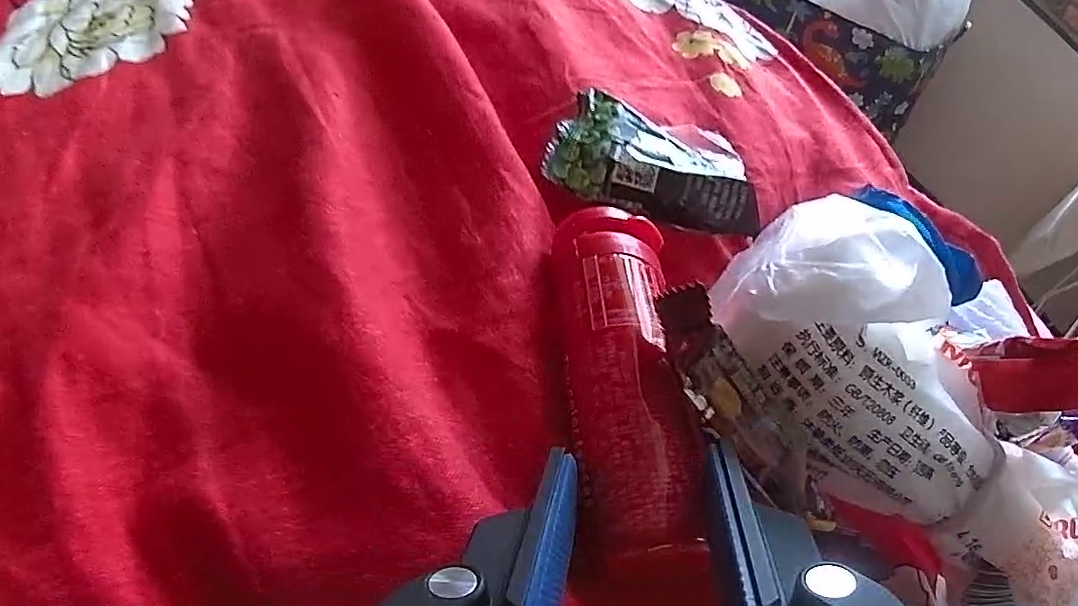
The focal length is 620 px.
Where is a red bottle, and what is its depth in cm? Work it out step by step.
Pixel: (624, 385)
Edge pixels: (566, 392), (680, 380)
Size in pixels = √((680 − 566)² + (392 − 380)²) = 115 px
Real size ≈ 2.6 cm
Depth = focal length × real size / size in pixels = 620 × 2.6 / 115 = 14.0 cm
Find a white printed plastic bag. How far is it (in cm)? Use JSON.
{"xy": [854, 375], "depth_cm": 12.2}
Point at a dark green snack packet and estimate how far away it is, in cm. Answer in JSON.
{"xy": [649, 165], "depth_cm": 18.8}
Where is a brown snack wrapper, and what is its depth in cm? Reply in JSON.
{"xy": [714, 375], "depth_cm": 13.0}
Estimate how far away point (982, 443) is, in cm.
13.1
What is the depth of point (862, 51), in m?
0.95
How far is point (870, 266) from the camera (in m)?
0.12
